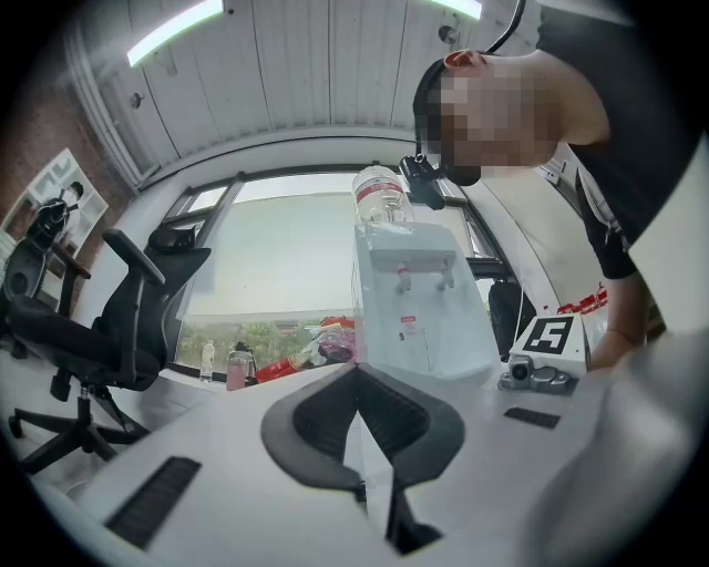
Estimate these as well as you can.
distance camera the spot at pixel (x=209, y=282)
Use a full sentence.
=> From the viewpoint of this photo, the spot at pixel (x=209, y=282) is 103.4 cm away.
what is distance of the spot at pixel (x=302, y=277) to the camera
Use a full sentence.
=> The spot at pixel (x=302, y=277) has a depth from the camera of 108.0 cm.
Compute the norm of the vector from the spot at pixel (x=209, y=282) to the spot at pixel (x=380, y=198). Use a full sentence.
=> From the spot at pixel (x=209, y=282) to the spot at pixel (x=380, y=198) it is 131.2 cm.
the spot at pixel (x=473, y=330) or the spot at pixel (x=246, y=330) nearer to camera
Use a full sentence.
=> The spot at pixel (x=473, y=330) and the spot at pixel (x=246, y=330) differ in depth, and the closer of them is the spot at pixel (x=473, y=330).
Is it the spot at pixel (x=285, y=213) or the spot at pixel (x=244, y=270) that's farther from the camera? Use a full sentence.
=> Comparing how far the spot at pixel (x=285, y=213) and the spot at pixel (x=244, y=270) are from the camera, the farther is the spot at pixel (x=285, y=213).
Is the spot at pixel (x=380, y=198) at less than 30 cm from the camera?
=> No
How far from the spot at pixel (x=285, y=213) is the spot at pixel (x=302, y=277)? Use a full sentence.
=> The spot at pixel (x=302, y=277) and the spot at pixel (x=285, y=213) sit about 71.3 cm from each other.
